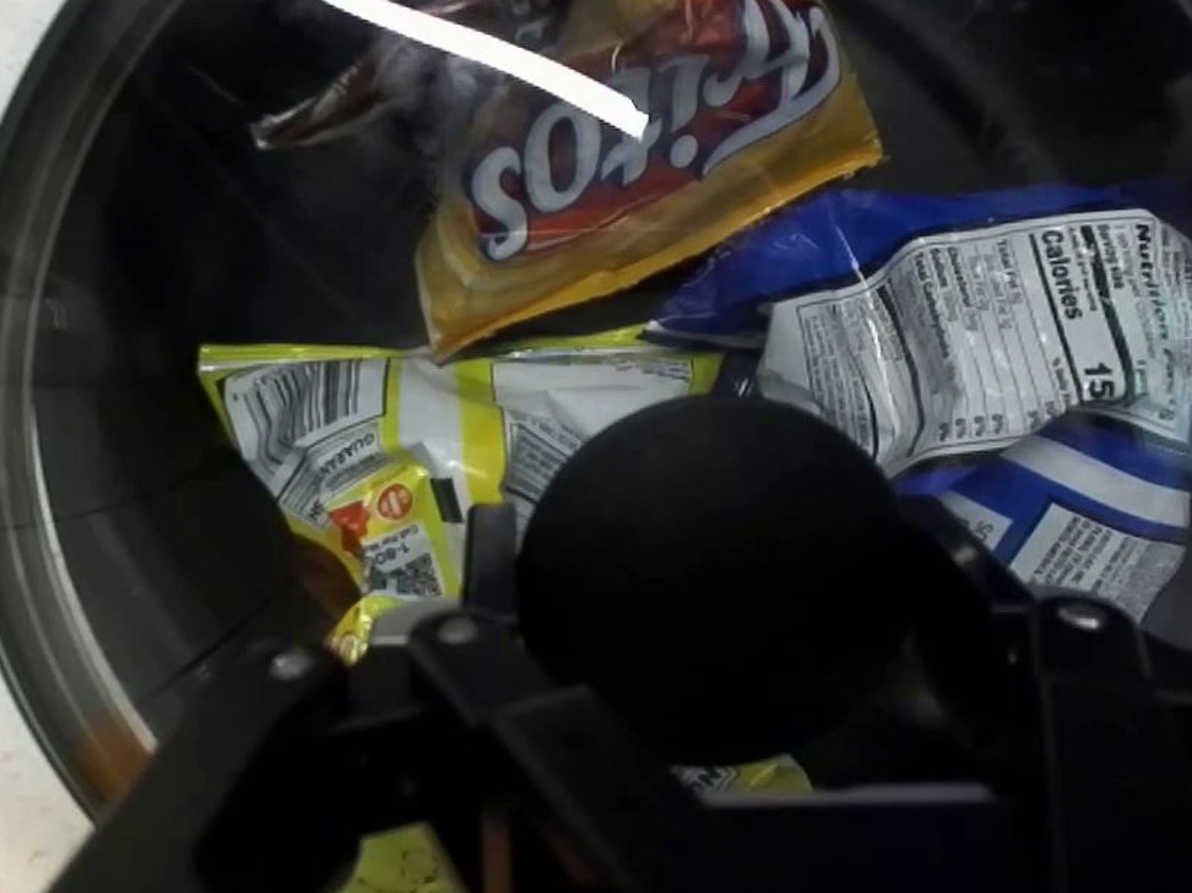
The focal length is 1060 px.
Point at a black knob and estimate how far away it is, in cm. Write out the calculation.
Location: (711, 573)
Opposite edges: (569, 461), (875, 684)
Apparent size = sqrt((875 - 569)**2 + (684 - 461)**2) = 379 px
Physical size ~ 5.3 cm
Distance from the camera = focal length * physical size / apparent size = 1060 * 5.3 / 379 = 14.8 cm
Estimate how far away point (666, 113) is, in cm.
24.3
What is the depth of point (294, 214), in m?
0.266
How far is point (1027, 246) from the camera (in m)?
0.219
